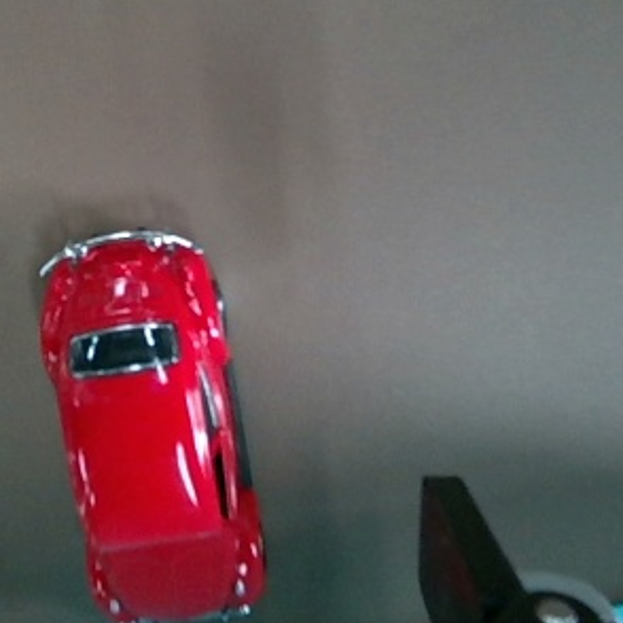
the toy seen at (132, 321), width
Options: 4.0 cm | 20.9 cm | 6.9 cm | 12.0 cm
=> 4.0 cm
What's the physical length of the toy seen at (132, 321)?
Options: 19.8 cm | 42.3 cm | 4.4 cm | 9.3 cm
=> 9.3 cm
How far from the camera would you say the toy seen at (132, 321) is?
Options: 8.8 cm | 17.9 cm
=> 17.9 cm
